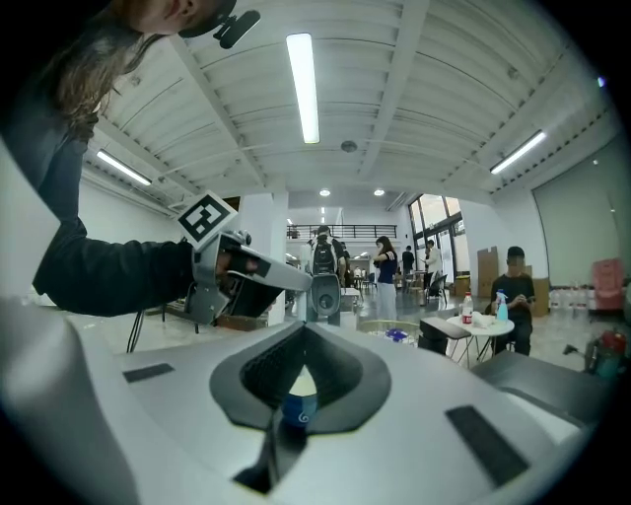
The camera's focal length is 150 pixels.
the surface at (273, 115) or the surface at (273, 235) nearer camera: the surface at (273, 115)
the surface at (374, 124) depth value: 1.46 m
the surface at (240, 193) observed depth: 2.71 m
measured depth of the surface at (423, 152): 1.73 m
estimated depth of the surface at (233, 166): 2.22 m
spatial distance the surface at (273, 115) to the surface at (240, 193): 1.69 m
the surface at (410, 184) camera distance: 2.38 m
